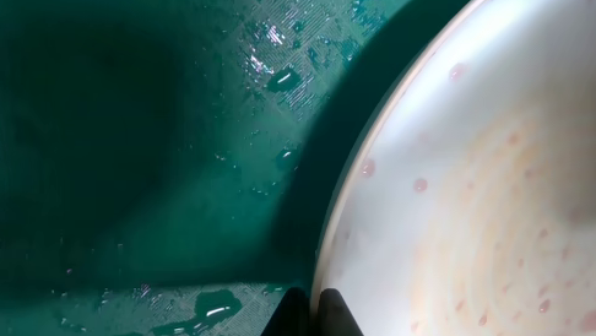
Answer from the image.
Q: Work out how far the tray floor at pixel (102,129) is from the camera's viewpoint. Tell me briefly.
A: In this image, the depth of the tray floor at pixel (102,129) is roughly 8.4 centimetres.
